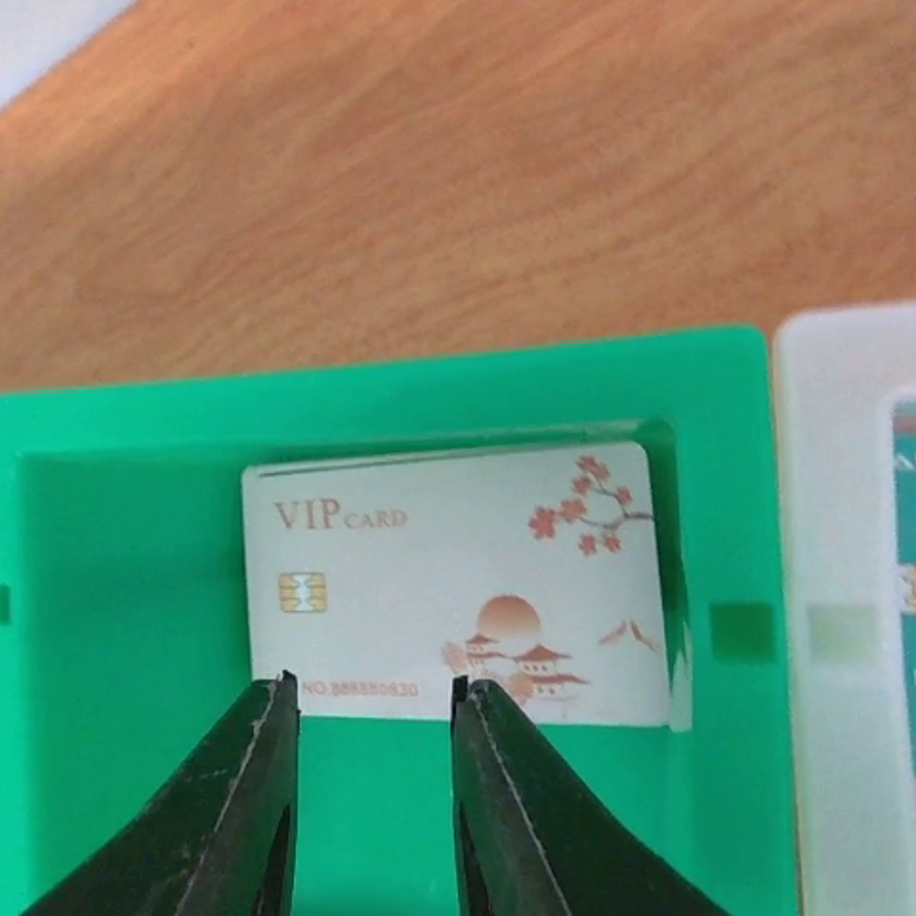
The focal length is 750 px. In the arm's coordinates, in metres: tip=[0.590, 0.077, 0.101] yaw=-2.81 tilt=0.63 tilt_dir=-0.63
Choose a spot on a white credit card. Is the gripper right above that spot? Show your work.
White credit card: pixel (405, 573)
Spot straight below the gripper: (494, 630)
Gap right in the image: about -0.019 m
Gap up in the image: about 0.011 m
Image right, in the arm's axes = (cos(yaw), sin(yaw)) = (cos(-2.81), sin(-2.81)) = (-0.946, -0.326)
Image up, in the arm's axes = (-sin(yaw), cos(yaw)) = (0.326, -0.946)
Move = gap right * image right + gap up * image up = -0.019 * (-0.946, -0.326) + 0.011 * (0.326, -0.946) = (0.022, -0.004) m
Target = tip + move = (0.590, 0.077) + (0.022, -0.004) = (0.612, 0.073) m
Length of the move = sqrt(0.022^2 + (-0.004)^2) = 0.022 m
Lined up (within 0.02 m)? 0.022 >= 0.02, so no
